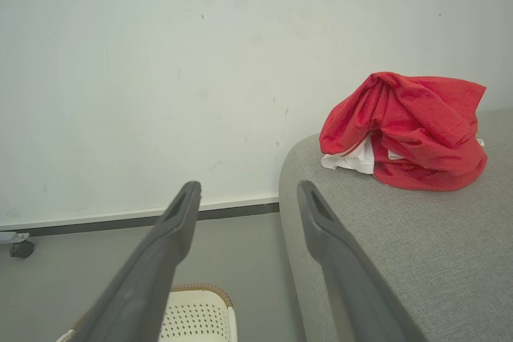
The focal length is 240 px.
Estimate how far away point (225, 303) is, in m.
0.43
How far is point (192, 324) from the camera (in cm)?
50.7
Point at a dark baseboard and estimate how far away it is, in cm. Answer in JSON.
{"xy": [269, 208], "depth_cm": 81.2}
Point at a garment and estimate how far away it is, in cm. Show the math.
Pixel: (410, 111)
Edge pixels: (399, 187), (410, 77)
Size in the image = sqrt((410 - 399)**2 + (187 - 77)**2) = 111 px
Physical size ~ 13.8 cm
Distance = focal length * physical size / size in the image = 240 * 13.8 / 111 = 29.8 cm
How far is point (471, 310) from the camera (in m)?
0.19
